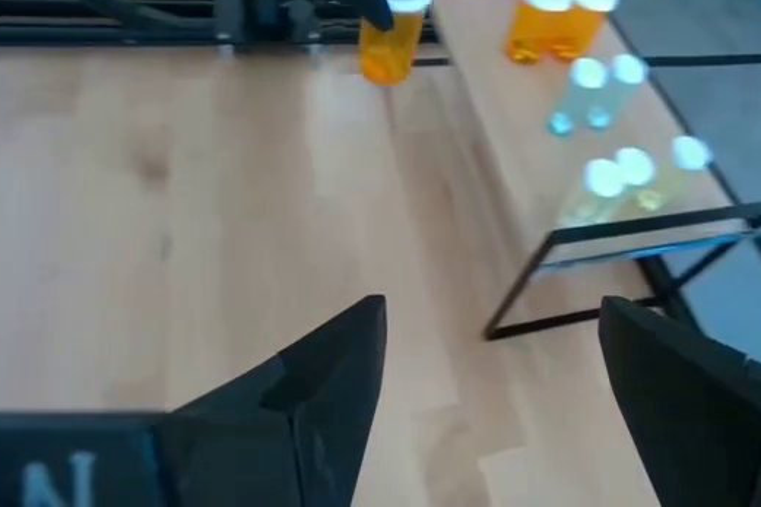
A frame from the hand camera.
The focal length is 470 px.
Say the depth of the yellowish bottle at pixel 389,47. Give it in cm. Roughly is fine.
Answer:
33 cm
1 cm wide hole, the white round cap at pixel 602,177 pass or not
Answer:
Nope
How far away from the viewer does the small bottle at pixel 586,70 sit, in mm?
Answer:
365 mm
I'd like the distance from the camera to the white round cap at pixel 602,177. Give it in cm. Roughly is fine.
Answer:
31 cm
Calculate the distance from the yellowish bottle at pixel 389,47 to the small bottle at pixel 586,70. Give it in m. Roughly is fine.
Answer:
0.15 m
